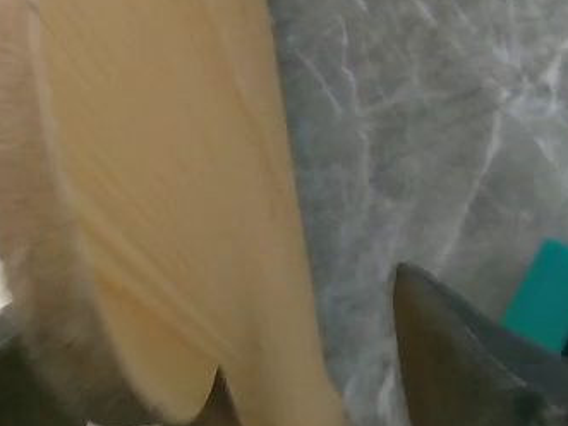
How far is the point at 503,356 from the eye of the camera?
3.66 inches

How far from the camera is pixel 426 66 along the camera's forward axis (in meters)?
0.366

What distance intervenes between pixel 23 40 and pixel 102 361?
0.034 metres

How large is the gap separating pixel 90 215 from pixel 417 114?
0.985 ft

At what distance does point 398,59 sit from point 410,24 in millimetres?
25

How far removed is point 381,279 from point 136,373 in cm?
25.1

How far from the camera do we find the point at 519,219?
1.039 feet

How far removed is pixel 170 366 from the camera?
8.6cm

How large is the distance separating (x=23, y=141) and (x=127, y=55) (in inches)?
1.24

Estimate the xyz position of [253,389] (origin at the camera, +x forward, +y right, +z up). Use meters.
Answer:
(0.130, -0.006, -0.034)

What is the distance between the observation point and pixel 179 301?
3.77 inches

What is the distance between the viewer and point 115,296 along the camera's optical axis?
7.3 centimetres

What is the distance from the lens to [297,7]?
40.4 cm

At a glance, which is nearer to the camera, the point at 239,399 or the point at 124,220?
the point at 124,220

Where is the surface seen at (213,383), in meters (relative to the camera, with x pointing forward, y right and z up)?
(0.104, -0.011, -0.026)

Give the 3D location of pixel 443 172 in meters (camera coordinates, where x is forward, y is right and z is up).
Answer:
(0.335, 0.079, 0.020)

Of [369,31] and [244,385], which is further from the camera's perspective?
[369,31]

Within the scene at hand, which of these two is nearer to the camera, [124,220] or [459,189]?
[124,220]

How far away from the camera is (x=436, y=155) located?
340 millimetres

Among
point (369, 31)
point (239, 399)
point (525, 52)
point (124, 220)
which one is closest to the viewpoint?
point (124, 220)

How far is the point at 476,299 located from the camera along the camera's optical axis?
11.96 inches

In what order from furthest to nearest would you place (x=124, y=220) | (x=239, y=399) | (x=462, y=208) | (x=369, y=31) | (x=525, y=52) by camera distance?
(x=369, y=31)
(x=525, y=52)
(x=462, y=208)
(x=239, y=399)
(x=124, y=220)

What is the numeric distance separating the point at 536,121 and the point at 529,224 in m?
0.057
